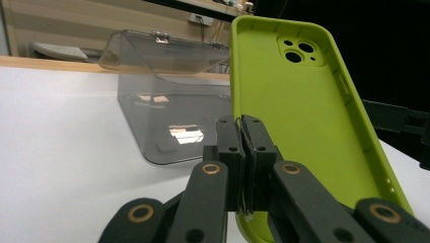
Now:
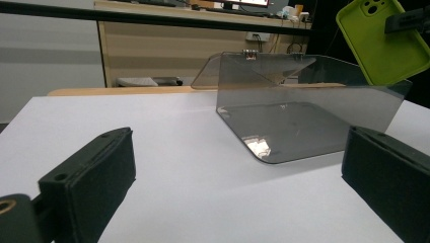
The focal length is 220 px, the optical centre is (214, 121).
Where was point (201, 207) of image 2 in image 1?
[43, 225]
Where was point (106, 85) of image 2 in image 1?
[10, 50]
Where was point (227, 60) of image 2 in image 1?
[125, 40]
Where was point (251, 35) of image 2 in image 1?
[193, 17]
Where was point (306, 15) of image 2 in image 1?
[251, 6]
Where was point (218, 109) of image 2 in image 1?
[119, 96]
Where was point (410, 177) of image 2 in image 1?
on the gripper
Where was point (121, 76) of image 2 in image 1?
[35, 40]
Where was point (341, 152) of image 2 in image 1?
hidden
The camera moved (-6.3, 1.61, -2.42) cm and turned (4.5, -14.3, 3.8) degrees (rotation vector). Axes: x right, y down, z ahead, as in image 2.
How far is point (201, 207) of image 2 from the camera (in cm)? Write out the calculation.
Match in image 1: (43, 225)
Lens distortion: small
Without the rotation = (43, 225) rotated by (-4.5, 14.3, -3.8) degrees = (120, 239)
Disparity in x = 120 - 201 = -81 px
Pixels from centre = 120 - 214 = -94 px
Depth = (focal length * move right - pixels from centre * move ahead) / disparity = (220 * (-6.3) - (-94) * (-2.42)) / (-81) = (-1386 - 227.48) / (-81) = -1613.48 / (-81) = 19.9 cm
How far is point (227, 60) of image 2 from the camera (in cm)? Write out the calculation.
Match in image 1: (125, 40)
Lens distortion: small
Without the rotation = (125, 40) rotated by (-4.5, 14.3, -3.8) degrees = (181, 68)
Disparity in x = 181 - 227 = -46 px
Pixels from centre = 181 - 214 = -33 px
Depth = (focal length * move right - pixels from centre * move ahead) / disparity = (220 * (-6.3) - (-33) * (-2.42)) / (-46) = (-1386 - 79.86) / (-46) = -1465.86 / (-46) = 31.9 cm
